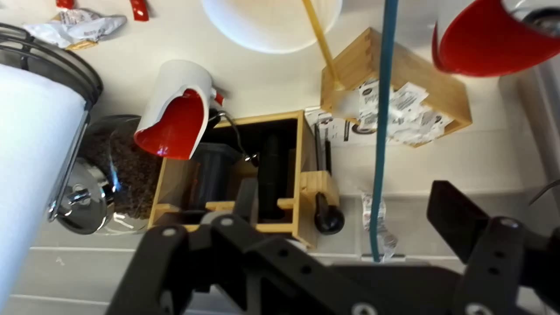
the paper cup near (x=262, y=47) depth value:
242 mm
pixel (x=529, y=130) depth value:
344 mm
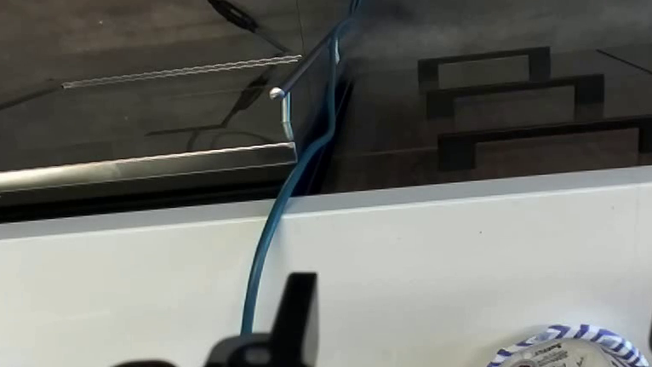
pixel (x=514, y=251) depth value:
469 mm
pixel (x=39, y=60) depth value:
1602 mm
